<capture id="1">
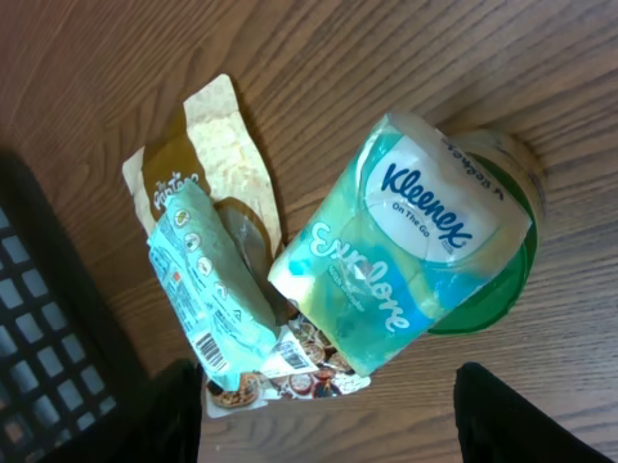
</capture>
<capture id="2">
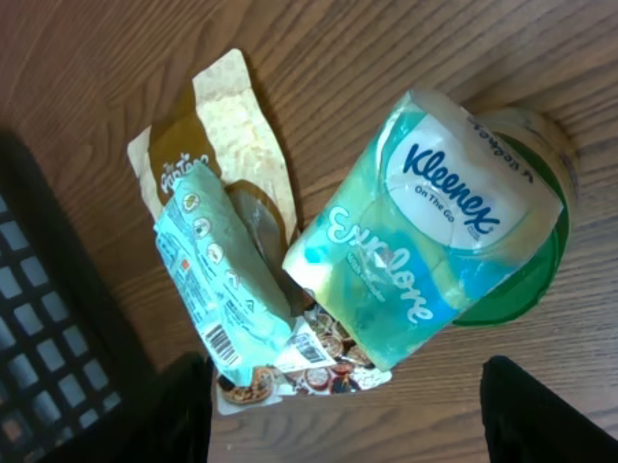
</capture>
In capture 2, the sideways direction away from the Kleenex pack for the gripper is left.
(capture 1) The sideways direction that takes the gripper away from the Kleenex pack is left.
